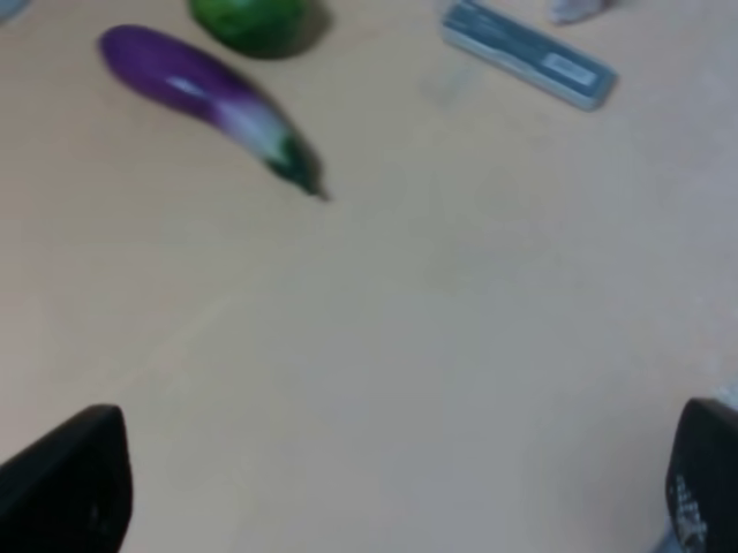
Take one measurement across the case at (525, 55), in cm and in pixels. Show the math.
True size ≈ 3.3 cm
Endpoints: (516, 75), (537, 32)
Size in pixels = sqrt((537 - 516)^2 + (75 - 32)^2) = 48 px
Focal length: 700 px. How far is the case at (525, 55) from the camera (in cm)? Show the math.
Distance from the camera = focal length * true size / size in pixels = 700 * 3.3 / 48 = 48.1 cm
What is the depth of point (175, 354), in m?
0.454
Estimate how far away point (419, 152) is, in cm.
48.5
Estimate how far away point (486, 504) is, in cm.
41.2
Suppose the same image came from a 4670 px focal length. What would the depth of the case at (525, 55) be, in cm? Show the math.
Distance from the camera = focal length * true size / size in pixels = 4670 * 3.3 / 48 = 321.1 cm
